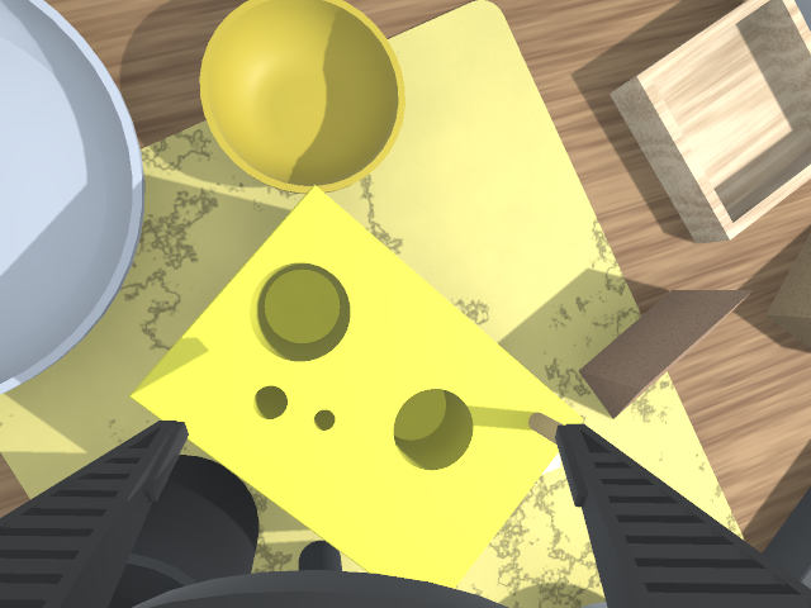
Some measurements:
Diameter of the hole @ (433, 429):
29 mm
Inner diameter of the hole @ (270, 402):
11 mm
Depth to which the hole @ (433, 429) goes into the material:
37 mm
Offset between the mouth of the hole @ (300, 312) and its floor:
59 mm
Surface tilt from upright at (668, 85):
90°
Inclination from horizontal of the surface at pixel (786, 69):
90°
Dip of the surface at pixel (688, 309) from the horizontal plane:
90°
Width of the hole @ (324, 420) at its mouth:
7 mm
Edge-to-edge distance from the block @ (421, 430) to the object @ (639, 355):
39 mm
